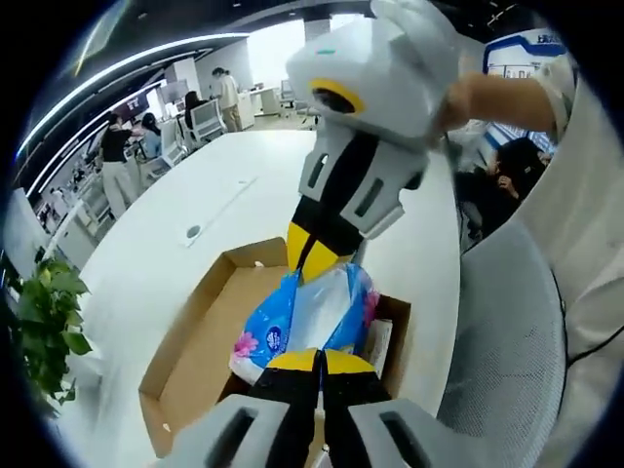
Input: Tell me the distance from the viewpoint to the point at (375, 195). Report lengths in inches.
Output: approximately 4.8 in
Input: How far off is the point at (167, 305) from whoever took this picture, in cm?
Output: approximately 31.9 cm
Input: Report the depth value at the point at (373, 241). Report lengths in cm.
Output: approximately 39.2 cm
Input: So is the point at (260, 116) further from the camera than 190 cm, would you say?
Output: yes
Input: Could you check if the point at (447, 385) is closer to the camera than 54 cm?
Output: yes
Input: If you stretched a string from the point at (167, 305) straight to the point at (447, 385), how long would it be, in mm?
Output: approximately 531 mm
